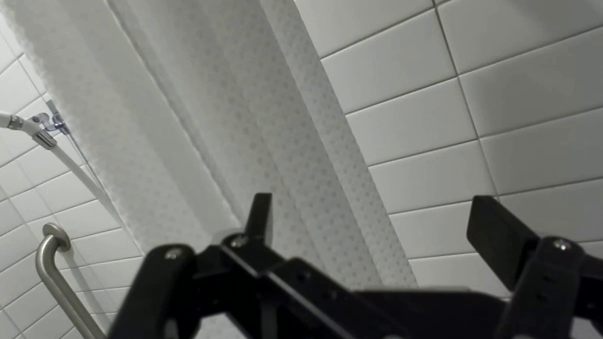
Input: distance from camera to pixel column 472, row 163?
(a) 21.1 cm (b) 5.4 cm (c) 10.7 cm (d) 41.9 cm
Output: (d)
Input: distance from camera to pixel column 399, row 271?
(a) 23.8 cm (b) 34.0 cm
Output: (b)
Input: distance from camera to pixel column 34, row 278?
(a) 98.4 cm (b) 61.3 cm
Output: (a)
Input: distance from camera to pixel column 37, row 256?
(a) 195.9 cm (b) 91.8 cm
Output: (b)
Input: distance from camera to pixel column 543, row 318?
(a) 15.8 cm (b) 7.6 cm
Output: (b)
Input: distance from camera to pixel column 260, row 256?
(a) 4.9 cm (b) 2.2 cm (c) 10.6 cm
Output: (c)
